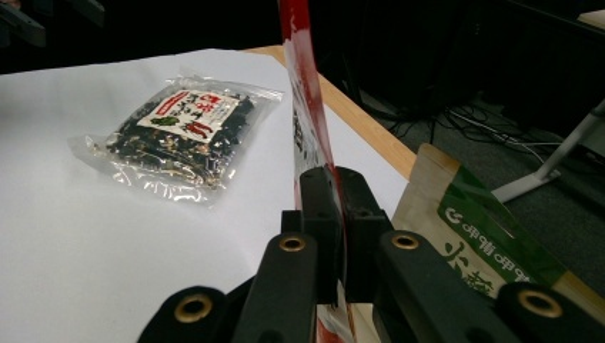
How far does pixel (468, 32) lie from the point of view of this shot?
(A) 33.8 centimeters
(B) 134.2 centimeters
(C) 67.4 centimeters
(B)
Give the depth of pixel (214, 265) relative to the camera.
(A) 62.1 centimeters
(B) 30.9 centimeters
(B)
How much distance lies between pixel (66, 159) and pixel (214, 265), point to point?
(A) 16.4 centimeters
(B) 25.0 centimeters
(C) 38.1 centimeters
(B)
